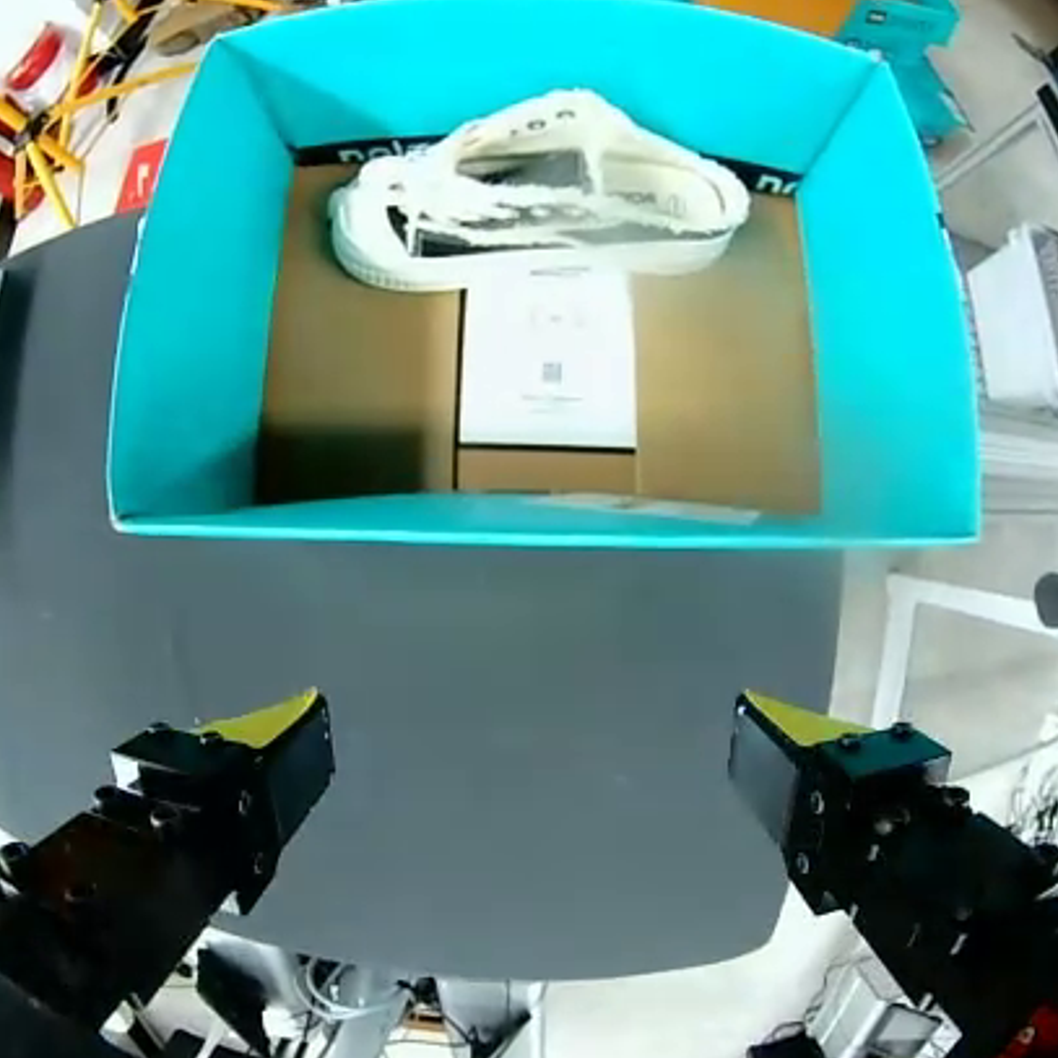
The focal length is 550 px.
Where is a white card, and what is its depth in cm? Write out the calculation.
Location: (549, 360)
Endpoints: (464, 362), (632, 362)
Size in pixels = 632 - 464 = 168 px
Physical size ≈ 11.0 cm
Depth = focal length * physical size / size in pixels = 550 * 11.0 / 168 = 36.0 cm
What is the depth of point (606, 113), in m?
0.250
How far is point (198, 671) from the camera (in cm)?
34.8
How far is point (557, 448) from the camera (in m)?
0.349
